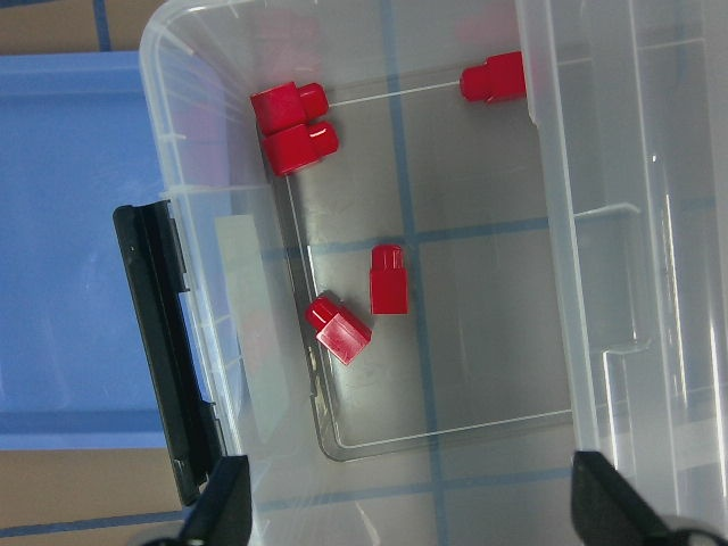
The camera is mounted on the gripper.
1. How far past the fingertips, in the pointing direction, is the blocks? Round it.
Estimated 28 cm.
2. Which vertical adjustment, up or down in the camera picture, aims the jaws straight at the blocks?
Up, as the camera sees it.
